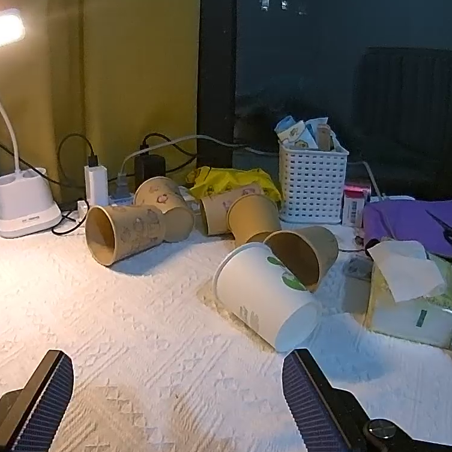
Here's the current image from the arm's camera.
Query: Toward which side of the frame must the brown cup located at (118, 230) be moved to get to the desk lamp? Say left or right.
Result: left
Query: Is the brown cup less than 40 mm in width? (yes/no)
Result: no
